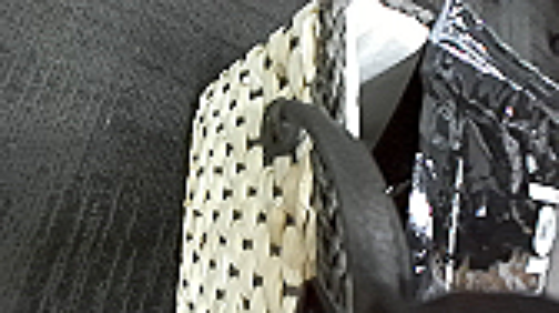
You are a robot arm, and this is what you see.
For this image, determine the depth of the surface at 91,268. about 0.24 meters
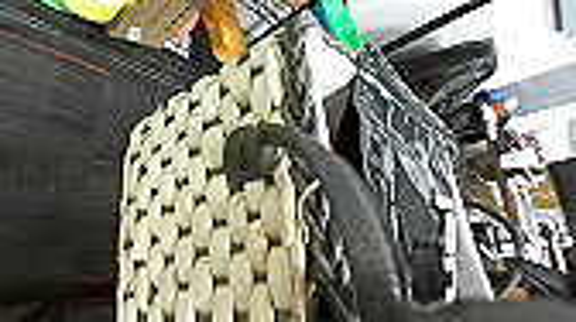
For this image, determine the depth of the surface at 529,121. about 2.02 meters
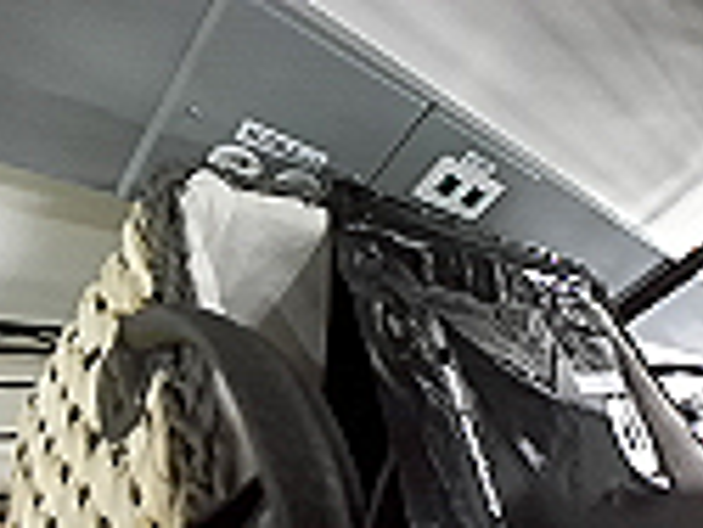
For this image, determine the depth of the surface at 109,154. about 0.25 meters
